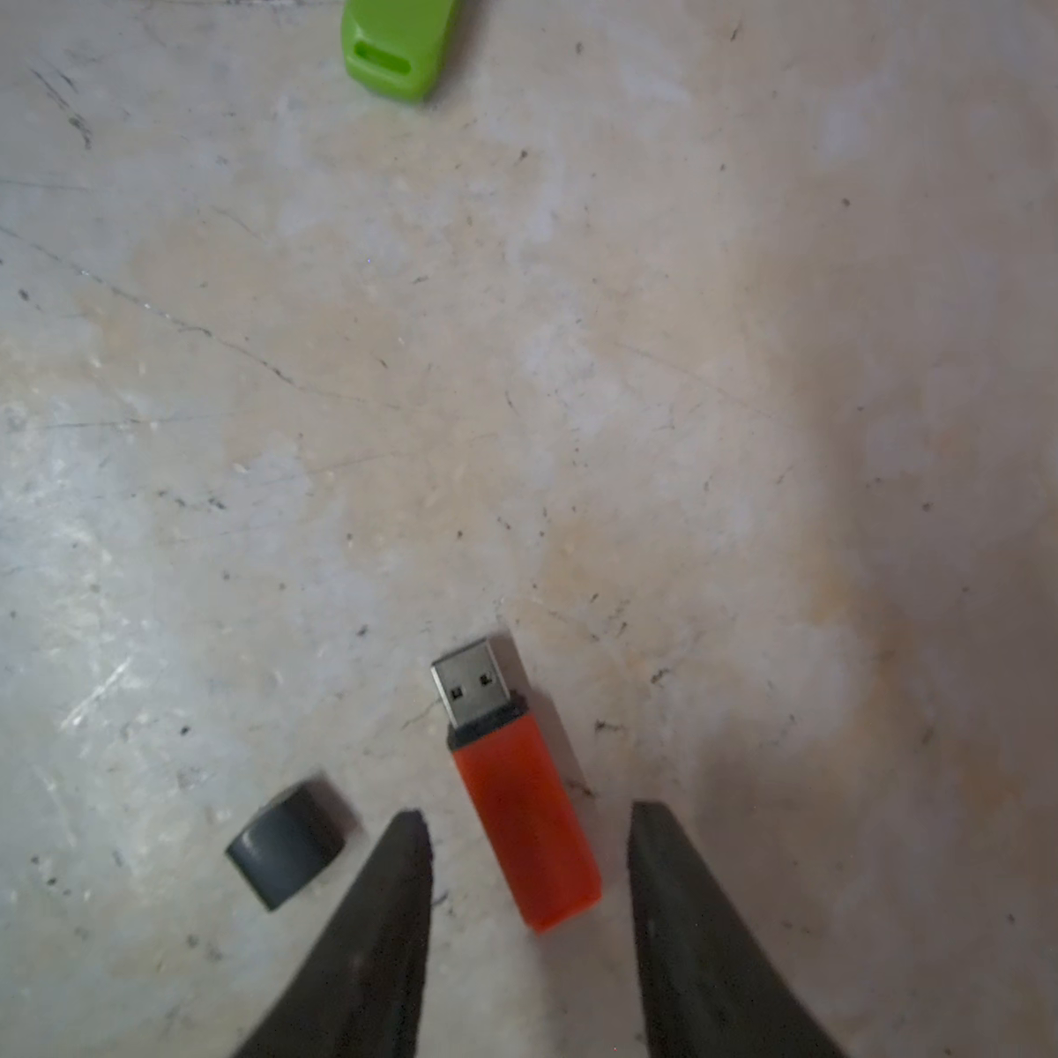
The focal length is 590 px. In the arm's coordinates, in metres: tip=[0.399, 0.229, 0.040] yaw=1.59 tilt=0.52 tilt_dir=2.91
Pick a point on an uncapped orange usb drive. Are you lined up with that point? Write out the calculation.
Uncapped orange usb drive: at (528, 848)
Where the gripper would land: (513, 805)
Gap right in the image: about 0.004 m
Gap up in the image: about -0.008 m
Image right, in the arm's axes = (cos(yaw), sin(yaw)) = (cos(1.59), sin(1.59)) = (-0.019, 1.000)
Image up, in the arm's axes = (-sin(yaw), cos(yaw)) = (-1.000, -0.019)
Move = gap right * image right + gap up * image up = 0.004 * (-0.019, 1.000) + (-0.008) * (-1.000, -0.019) = (0.008, 0.004) m
Target = tip + move = (0.399, 0.229) + (0.008, 0.004) = (0.407, 0.233) m
Length of the move = sqrt(0.008^2 + 0.004^2) = 0.009 m
Lined up (within 0.02 m)? 0.009 < 0.02, so yes
